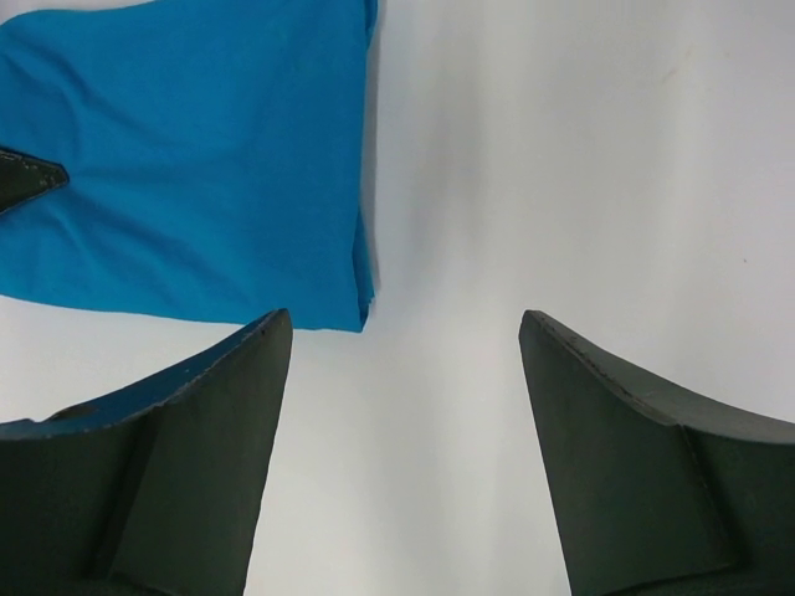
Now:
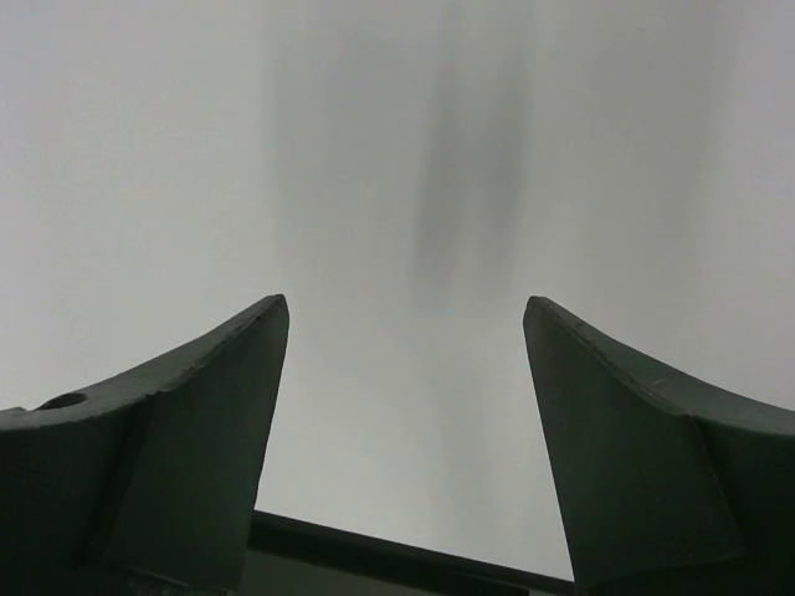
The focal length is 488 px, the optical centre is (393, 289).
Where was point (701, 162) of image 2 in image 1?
[612, 263]
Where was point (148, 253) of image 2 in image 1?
[130, 372]
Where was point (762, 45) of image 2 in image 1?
[649, 166]
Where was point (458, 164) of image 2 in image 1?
[404, 277]
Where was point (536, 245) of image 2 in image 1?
[478, 343]
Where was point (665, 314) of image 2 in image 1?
hidden
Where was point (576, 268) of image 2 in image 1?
[516, 360]
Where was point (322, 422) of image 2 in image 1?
[303, 513]
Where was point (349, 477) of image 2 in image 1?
[332, 560]
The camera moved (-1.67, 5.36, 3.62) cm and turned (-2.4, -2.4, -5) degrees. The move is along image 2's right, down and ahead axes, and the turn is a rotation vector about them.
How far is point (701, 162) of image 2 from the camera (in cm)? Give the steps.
Match in image 1: (612, 263)
Lens distortion: small
With the camera's turn undone = (612, 263) rotated by (2.4, 2.4, 5) degrees = (640, 262)
Parallax in y = 262 - 162 = 100 px
Pixels from centre = 262 - 289 = -27 px
Depth = (focal length * move down - pixels from centre * move ahead) / parallax = (488 * 5.36 - (-27) * 3.62) / 100 = (2615.68 - (-97.74)) / 100 = 2713.42 / 100 = 27.1 cm
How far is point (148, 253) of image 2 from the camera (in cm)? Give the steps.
Match in image 1: (130, 372)
Lens distortion: small
With the camera's turn undone = (130, 372) rotated by (2.4, 2.4, 5) degrees = (152, 328)
Parallax in y = 328 - 253 = 75 px
Pixels from centre = 328 - 289 = 39 px
Depth = (focal length * move down - pixels from centre * move ahead) / parallax = (488 * 5.36 - 39 * 3.62) / 75 = (2615.68 - 141.18) / 75 = 2474.5 / 75 = 33.0 cm
